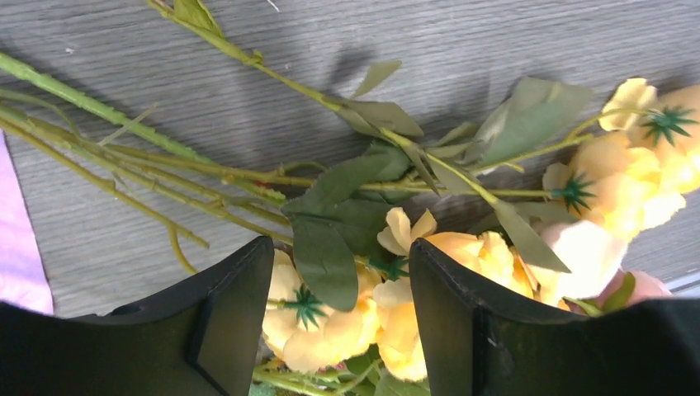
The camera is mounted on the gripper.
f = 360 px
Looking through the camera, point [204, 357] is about 7.6 centimetres away.
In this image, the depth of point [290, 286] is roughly 16.0 centimetres.
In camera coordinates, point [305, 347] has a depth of 15.6 centimetres.
